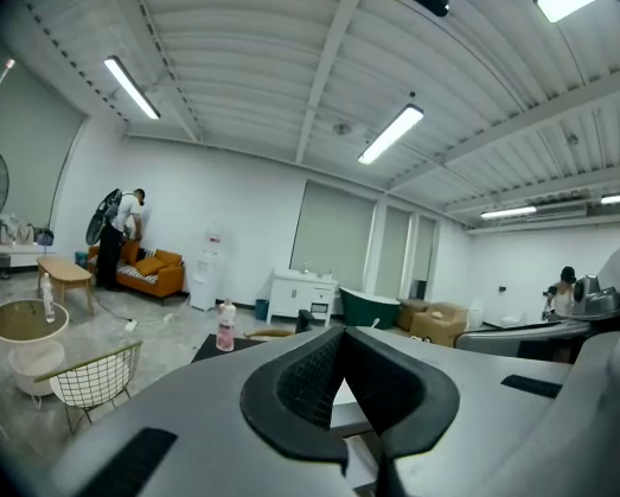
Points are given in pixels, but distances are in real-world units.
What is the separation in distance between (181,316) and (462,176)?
4.467 metres

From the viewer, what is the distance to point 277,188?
3.033 metres

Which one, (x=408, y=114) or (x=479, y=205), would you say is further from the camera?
(x=479, y=205)

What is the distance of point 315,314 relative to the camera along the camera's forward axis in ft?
8.845

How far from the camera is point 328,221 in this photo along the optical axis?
322.2 centimetres

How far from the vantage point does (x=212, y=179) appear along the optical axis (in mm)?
2826

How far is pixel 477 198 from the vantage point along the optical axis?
8.234 ft

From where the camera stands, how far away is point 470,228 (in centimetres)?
366.8

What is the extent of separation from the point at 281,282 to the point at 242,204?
1.473 metres

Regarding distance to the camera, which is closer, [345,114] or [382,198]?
[345,114]

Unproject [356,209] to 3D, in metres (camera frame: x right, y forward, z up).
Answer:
(0.886, 3.320, 0.760)

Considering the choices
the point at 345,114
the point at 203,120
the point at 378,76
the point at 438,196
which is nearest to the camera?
the point at 378,76

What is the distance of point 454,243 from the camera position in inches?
145.85

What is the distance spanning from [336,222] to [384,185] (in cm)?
120.5

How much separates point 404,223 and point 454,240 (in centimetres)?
168.9

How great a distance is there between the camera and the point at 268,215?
3012mm

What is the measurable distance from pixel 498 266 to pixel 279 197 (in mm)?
5267

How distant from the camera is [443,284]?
3.648m

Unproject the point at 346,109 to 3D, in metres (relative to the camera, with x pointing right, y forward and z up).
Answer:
(0.369, 1.655, 1.558)

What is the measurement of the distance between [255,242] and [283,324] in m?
1.380

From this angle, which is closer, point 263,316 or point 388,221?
point 263,316

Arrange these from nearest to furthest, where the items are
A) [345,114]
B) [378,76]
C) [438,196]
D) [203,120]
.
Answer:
[378,76] → [345,114] → [203,120] → [438,196]

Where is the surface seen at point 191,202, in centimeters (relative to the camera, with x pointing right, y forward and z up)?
(-202.5, 277.1, 75.2)
